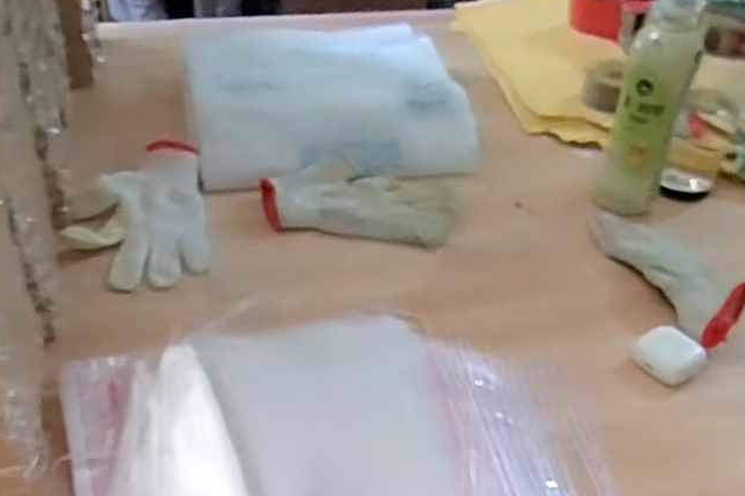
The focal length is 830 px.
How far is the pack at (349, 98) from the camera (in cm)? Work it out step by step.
Edge pixels: (187, 115), (466, 94)
Real size ≈ 32.2 cm
Size in pixels = √((466 − 187)² + (115 − 94)²) = 280 px
Depth = focal length × real size ÷ size in pixels = 830 × 32.2 ÷ 280 = 95.5 cm
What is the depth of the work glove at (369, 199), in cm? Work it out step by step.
Edge pixels: (259, 187), (453, 208)
Real size ≈ 19.5 cm
Size in pixels = √((453 − 259)² + (208 − 187)²) = 195 px
Depth = focal length × real size ÷ size in pixels = 830 × 19.5 ÷ 195 = 83.0 cm
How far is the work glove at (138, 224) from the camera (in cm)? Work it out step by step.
Edge pixels: (158, 140), (159, 289)
Real size ≈ 14.1 cm
Size in pixels = √((159 − 158)² + (289 − 140)²) = 149 px
Depth = focal length × real size ÷ size in pixels = 830 × 14.1 ÷ 149 = 78.5 cm
